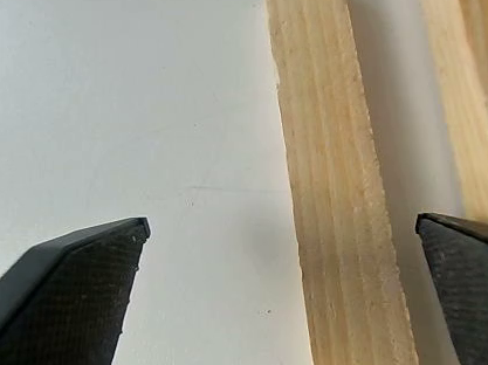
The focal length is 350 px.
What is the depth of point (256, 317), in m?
0.116
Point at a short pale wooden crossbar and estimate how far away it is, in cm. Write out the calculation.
Location: (336, 202)
Edges: (295, 225), (388, 212)
Size in pixels = sqrt((388 - 295)^2 + (225 - 212)^2) = 94 px
Real size: about 2.8 cm
Depth = focal length * real size / size in pixels = 350 * 2.8 / 94 = 10.4 cm
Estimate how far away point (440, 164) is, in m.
0.121
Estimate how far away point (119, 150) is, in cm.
13.1
